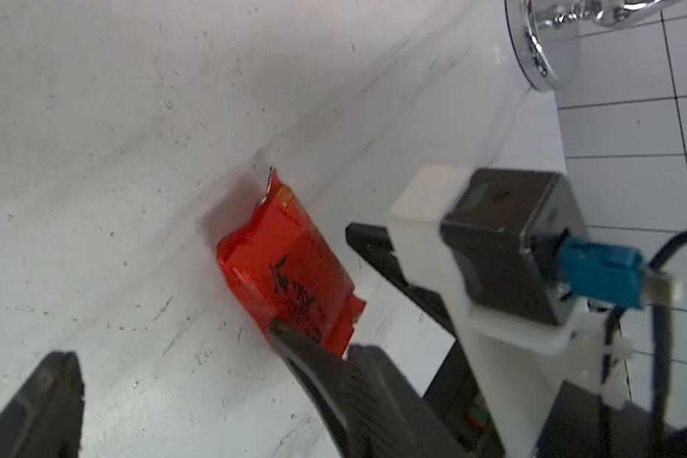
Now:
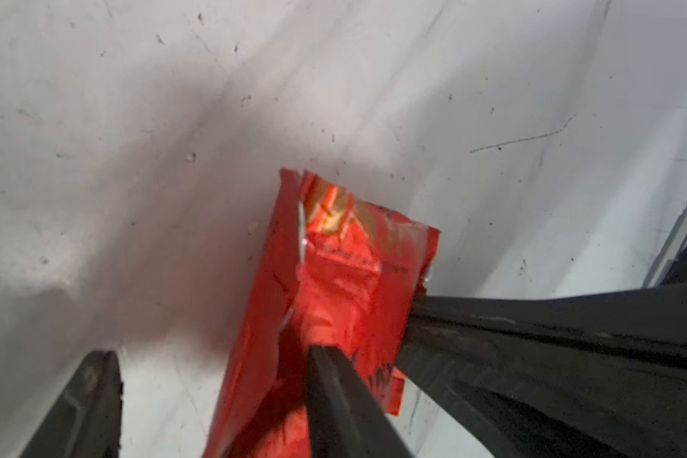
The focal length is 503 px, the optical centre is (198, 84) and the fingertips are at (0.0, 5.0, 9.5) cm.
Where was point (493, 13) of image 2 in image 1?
[400, 154]
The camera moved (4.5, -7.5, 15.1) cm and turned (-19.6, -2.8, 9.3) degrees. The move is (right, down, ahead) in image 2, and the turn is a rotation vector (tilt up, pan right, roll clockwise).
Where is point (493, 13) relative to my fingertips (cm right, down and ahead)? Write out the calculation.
Same point in image 1: (400, 154)
Lens distortion: small, but non-square pixels can throw off triangulation
Estimated depth ≈ 19.6 cm
Right of the camera ≈ 11.5 cm
Down from the camera ≈ -2.6 cm
Offset = (right, down, depth) - fingertips = (11.5, -2.6, 19.6) - (0.0, 5.0, 9.5) = (11.5, -7.6, 10.1) cm
If I closed now, would that point be between the fingertips? no
